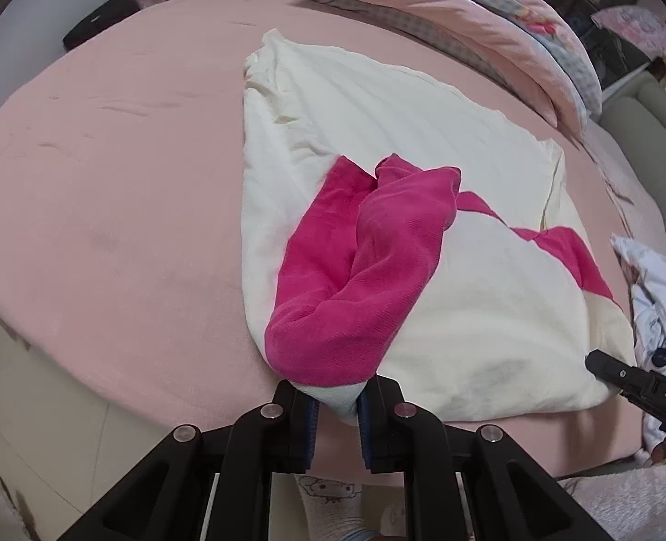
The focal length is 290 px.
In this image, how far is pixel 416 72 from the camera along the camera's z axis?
0.38m

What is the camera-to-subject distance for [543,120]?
0.53m

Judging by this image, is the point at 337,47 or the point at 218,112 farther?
the point at 337,47

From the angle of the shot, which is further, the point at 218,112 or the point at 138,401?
the point at 218,112

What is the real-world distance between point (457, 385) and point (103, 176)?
0.29m

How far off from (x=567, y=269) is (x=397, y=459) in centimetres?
22.7

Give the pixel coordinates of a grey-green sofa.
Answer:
(665, 140)

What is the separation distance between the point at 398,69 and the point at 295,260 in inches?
16.19

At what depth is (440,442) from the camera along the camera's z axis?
0.195 feet

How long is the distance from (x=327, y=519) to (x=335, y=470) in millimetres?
32

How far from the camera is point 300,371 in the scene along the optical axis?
0.09 meters

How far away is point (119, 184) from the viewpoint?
0.555 ft

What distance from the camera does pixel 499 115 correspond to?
0.39m

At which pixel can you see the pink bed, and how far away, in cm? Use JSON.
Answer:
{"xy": [108, 172], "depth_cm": 17.2}

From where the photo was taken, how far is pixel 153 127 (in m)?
0.20

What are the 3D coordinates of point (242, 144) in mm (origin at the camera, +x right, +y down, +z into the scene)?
(-74, -103, 210)

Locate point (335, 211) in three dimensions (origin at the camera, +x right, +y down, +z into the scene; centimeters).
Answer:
(0.2, -3.4, 16.1)

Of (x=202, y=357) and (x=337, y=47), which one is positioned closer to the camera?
(x=202, y=357)

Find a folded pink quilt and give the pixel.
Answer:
[479,24]

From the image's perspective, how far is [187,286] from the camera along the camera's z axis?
0.15 metres
